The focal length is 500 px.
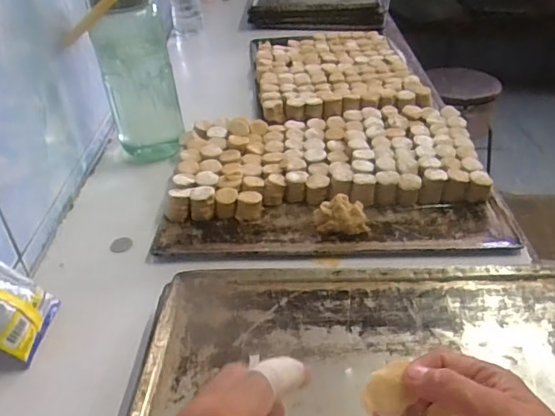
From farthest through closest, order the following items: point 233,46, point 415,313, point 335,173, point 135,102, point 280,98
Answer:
point 233,46
point 280,98
point 135,102
point 335,173
point 415,313

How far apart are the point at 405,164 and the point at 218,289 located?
0.341 meters

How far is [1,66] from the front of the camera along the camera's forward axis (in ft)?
1.934

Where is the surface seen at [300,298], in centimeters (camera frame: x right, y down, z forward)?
(2.2, 8.9, 49.5)

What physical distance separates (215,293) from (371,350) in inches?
6.42

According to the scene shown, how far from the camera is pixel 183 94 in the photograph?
1.420 meters

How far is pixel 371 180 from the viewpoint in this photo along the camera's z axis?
676mm

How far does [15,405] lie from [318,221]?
37.6 centimetres

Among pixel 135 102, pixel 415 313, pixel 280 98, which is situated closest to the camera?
pixel 415 313

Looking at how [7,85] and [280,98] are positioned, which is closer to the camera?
[7,85]

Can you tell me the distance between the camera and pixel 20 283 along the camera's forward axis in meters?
0.552

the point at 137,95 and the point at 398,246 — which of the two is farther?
the point at 137,95

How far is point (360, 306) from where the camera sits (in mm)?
485

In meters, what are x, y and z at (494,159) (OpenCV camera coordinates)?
(1.077, -0.238, 2.429)

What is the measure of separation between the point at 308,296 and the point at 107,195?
0.407 metres

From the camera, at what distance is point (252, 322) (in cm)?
47.6

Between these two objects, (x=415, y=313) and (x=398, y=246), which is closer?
(x=415, y=313)

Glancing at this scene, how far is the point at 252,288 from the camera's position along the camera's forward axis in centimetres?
50.8

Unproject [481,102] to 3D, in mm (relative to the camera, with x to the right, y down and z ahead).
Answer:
(690, -357, 1666)

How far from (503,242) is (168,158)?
530 millimetres

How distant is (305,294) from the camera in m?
0.500

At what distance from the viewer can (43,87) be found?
0.691m

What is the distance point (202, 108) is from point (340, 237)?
91.1 centimetres
